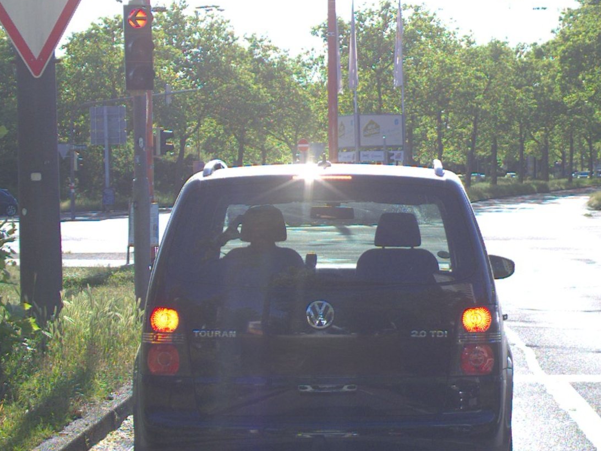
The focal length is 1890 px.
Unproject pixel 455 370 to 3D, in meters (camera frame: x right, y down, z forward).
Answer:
(0.66, 0.62, 8.03)

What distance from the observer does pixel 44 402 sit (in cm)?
1211

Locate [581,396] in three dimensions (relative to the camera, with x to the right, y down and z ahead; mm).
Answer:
(2044, 1235, 13671)

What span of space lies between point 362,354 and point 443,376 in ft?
1.19

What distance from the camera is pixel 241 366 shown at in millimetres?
8063

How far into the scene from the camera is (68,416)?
1124cm

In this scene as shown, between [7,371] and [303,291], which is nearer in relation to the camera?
[303,291]

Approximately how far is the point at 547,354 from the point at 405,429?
9.49m

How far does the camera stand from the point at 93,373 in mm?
13229

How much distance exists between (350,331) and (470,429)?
65 cm

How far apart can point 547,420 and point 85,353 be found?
3.62 metres

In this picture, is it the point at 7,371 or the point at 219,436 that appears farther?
the point at 7,371

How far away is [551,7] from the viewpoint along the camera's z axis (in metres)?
40.5

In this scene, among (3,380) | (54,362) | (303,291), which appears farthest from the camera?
(54,362)

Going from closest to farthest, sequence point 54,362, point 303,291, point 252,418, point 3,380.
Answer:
1. point 252,418
2. point 303,291
3. point 3,380
4. point 54,362

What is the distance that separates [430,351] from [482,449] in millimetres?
475

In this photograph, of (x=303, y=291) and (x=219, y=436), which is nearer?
(x=219, y=436)

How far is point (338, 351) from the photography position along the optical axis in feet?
26.4

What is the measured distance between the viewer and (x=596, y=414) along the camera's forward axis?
41.3ft

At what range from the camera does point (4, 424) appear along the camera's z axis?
10.6m

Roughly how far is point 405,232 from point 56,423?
11.7 ft

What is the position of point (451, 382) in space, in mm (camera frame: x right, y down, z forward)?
(627, 650, 7853)

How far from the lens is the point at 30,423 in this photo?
10644mm
